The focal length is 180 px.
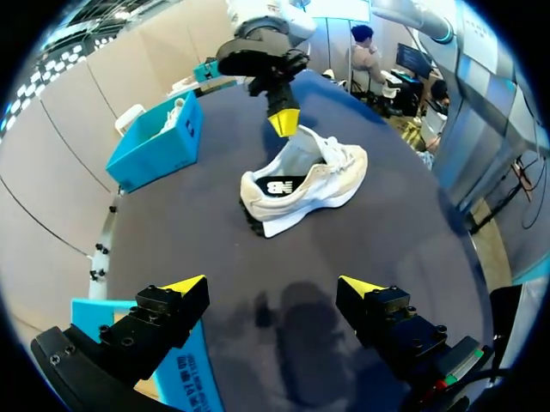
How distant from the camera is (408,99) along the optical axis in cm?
154.5

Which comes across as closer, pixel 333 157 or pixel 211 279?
pixel 333 157

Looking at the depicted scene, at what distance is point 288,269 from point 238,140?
0.41m

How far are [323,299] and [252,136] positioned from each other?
473 mm

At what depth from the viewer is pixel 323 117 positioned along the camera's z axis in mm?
533

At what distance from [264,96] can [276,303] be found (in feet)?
2.54

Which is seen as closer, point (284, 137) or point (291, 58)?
point (291, 58)

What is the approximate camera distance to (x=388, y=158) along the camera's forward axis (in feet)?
1.32

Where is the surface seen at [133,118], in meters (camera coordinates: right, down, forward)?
(-1.774, -1.166, 1.577)

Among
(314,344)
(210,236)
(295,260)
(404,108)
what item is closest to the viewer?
(314,344)

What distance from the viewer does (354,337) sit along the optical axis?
0.726ft

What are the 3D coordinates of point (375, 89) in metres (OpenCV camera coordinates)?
(1.145, -1.349, 1.453)

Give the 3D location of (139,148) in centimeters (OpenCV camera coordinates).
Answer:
(-37.3, -17.5, 38.5)

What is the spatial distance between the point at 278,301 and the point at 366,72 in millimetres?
2142

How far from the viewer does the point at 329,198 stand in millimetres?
331

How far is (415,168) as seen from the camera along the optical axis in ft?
1.22

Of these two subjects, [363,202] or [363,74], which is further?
[363,74]

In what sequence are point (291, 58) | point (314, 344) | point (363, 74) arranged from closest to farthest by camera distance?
1. point (291, 58)
2. point (314, 344)
3. point (363, 74)

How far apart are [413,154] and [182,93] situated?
0.88 m

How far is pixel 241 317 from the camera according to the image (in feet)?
0.88

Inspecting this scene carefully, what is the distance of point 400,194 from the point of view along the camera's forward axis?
342 mm

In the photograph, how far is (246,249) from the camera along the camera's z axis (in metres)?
0.34

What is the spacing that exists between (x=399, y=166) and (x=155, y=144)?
655 millimetres
